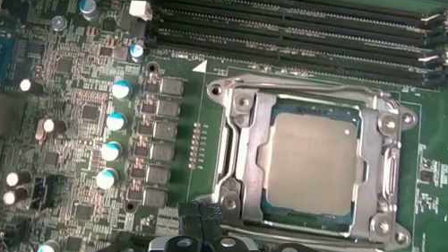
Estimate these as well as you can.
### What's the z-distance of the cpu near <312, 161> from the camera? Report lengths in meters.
0.163

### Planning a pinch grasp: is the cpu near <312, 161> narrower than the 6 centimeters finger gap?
yep

